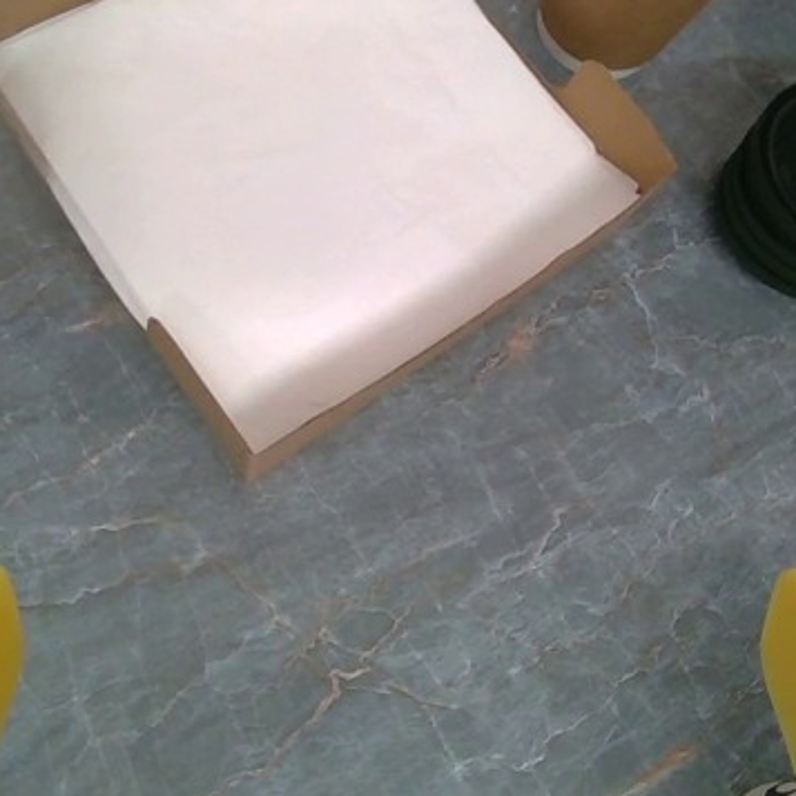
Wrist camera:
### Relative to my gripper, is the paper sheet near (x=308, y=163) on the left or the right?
left

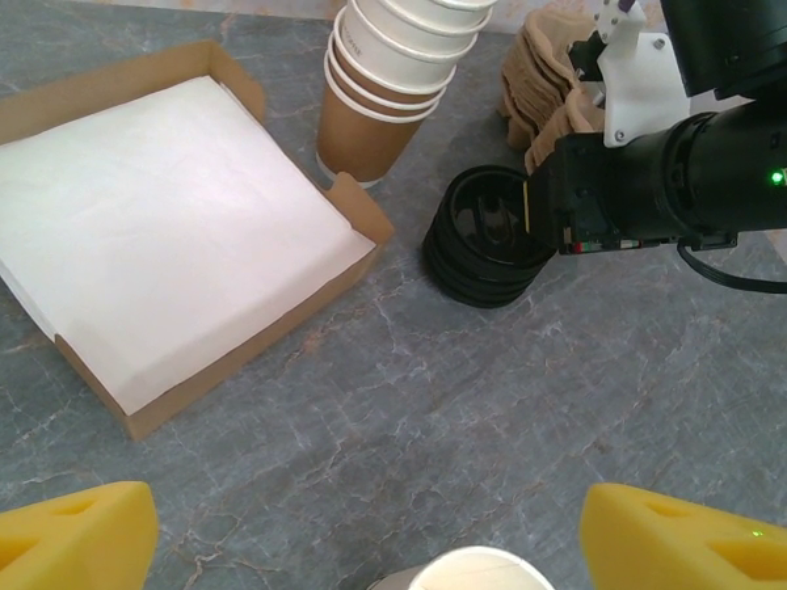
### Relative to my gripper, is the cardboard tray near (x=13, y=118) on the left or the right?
left

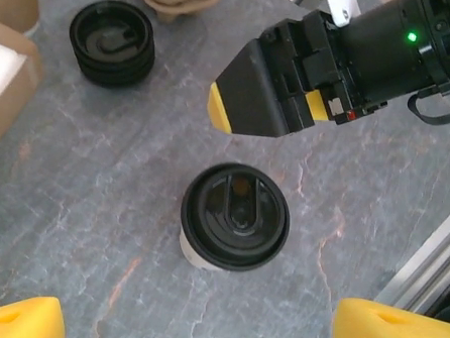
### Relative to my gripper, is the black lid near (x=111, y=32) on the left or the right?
left

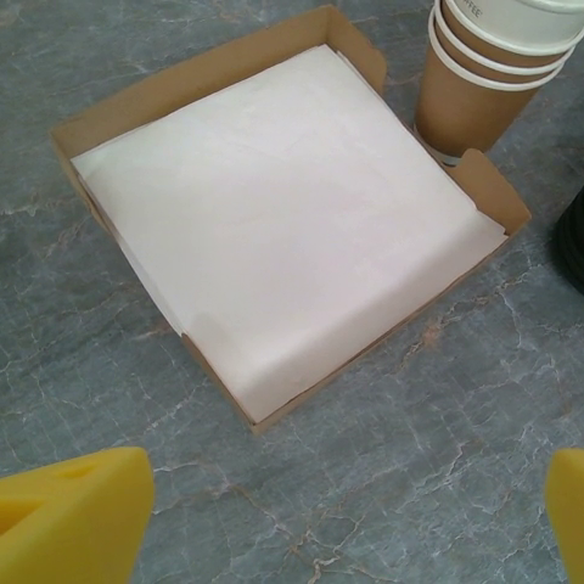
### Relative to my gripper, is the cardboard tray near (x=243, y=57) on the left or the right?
left

